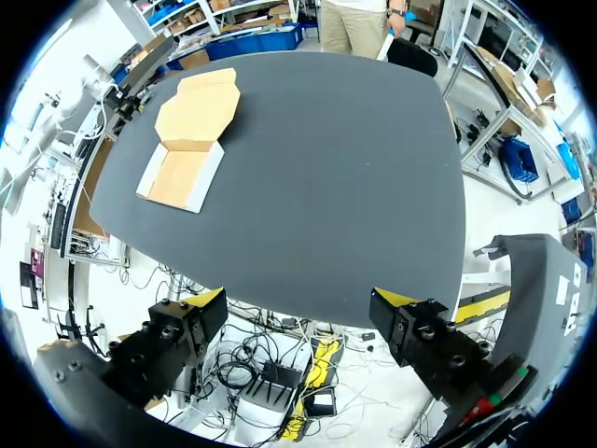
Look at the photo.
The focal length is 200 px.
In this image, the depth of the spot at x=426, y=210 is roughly 29.2 cm.
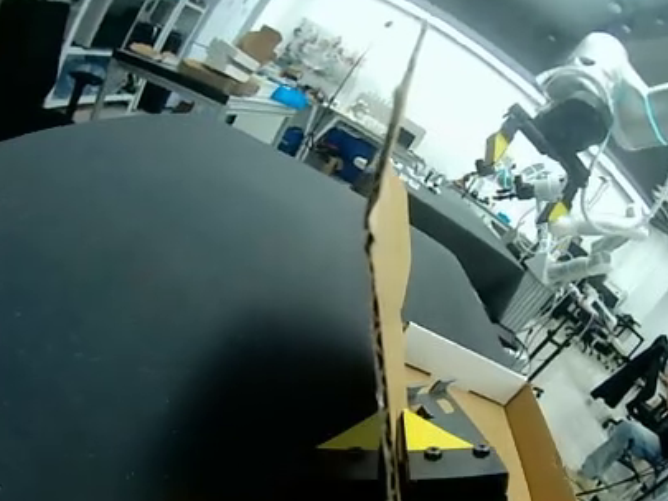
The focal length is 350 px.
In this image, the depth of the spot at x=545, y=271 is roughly 175.4 cm.
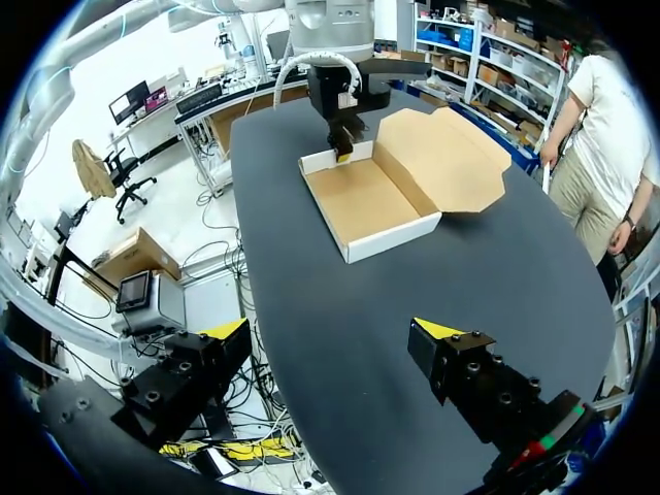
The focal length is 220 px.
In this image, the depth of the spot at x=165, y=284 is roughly 81.9 cm.
